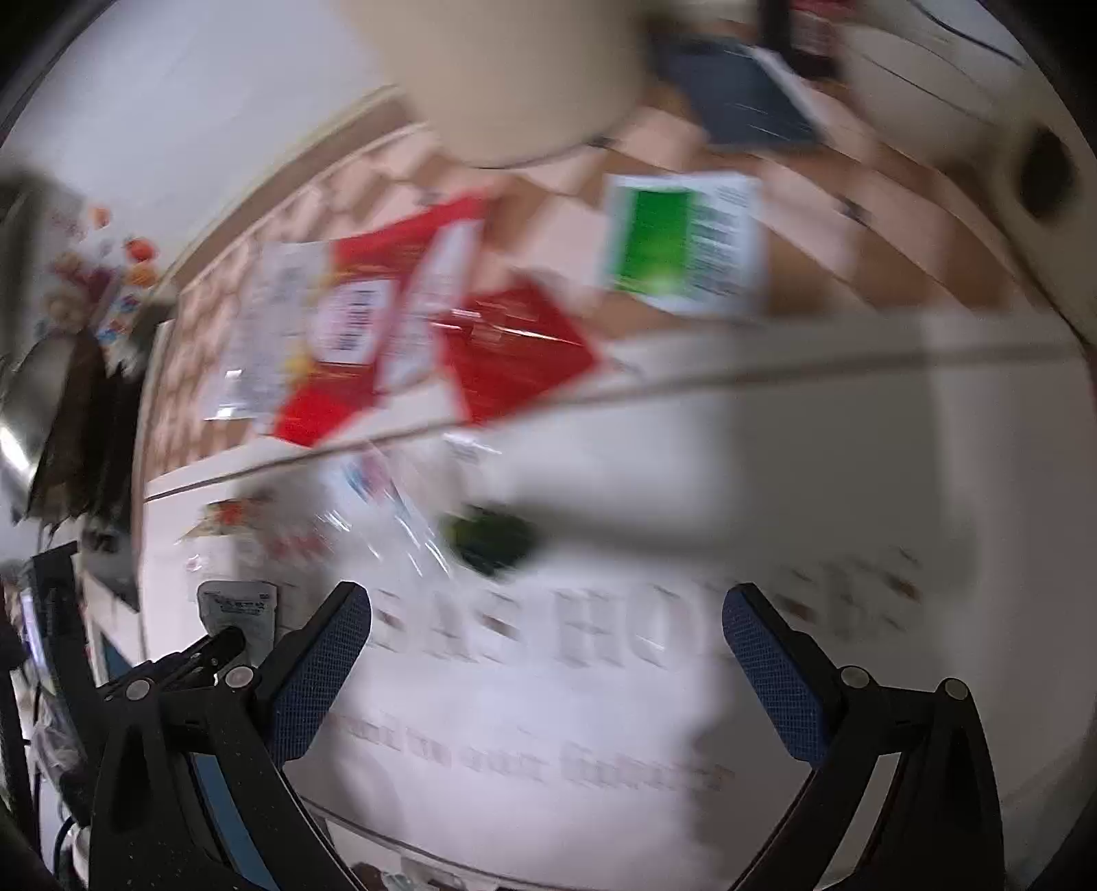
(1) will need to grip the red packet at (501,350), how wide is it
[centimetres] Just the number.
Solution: 6.1
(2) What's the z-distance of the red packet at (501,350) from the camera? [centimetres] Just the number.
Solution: 18.2
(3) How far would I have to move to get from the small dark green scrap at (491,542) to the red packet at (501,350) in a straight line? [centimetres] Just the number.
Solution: 8.3
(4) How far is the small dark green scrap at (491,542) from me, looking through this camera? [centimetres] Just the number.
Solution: 16.7
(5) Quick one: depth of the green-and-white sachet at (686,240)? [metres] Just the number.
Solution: 0.162
